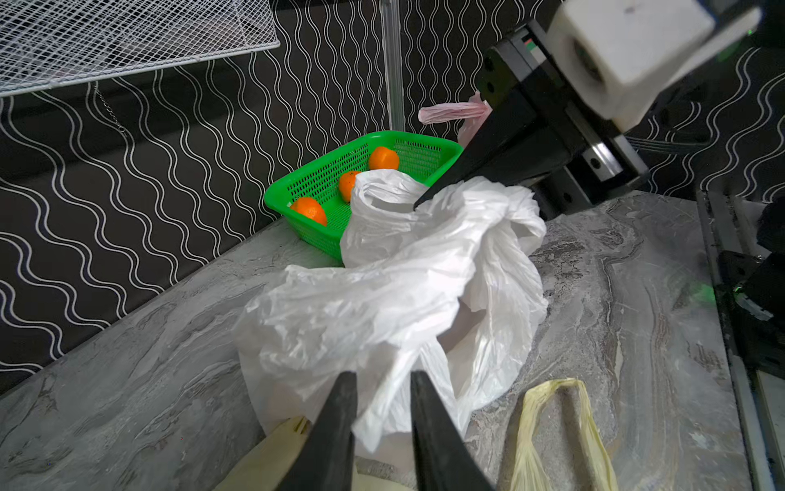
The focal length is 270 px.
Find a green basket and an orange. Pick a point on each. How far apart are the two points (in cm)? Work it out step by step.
Green basket: at (426, 154), depth ≈ 65.3 cm
Orange: at (309, 205), depth ≈ 51.2 cm
Gap in the image plane ≈ 27.1 cm
Depth gap = 65.3 - 51.2 = 14.1 cm
Distance = √(gap in the image plane² + depth gap²) = √(27.1² + 14.1²) = 30.5 cm
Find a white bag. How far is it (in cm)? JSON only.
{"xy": [361, 318], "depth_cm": 11.0}
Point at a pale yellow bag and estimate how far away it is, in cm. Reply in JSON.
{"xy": [601, 467], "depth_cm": 24.8}
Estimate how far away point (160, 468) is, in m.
0.279
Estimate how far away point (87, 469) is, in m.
0.284
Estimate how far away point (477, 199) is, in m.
0.136
